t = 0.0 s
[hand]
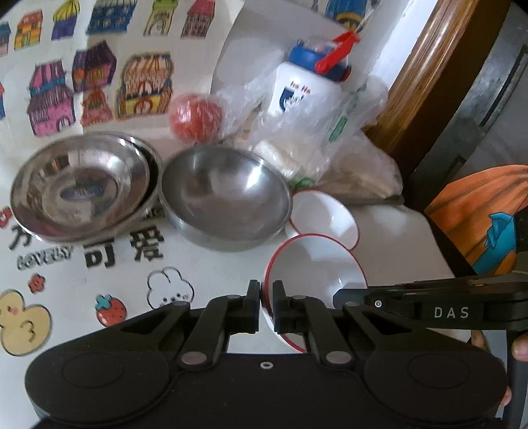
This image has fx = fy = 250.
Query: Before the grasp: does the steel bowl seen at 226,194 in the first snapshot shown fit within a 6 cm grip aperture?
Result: no
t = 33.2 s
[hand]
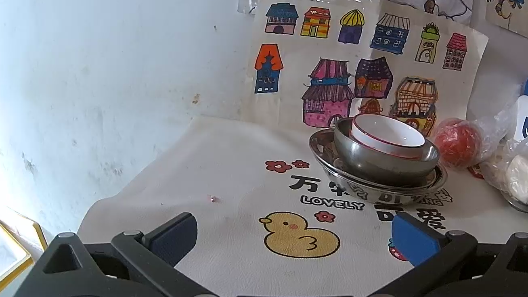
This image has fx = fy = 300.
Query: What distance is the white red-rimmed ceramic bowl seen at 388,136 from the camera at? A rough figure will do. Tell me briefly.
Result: About 32 cm.
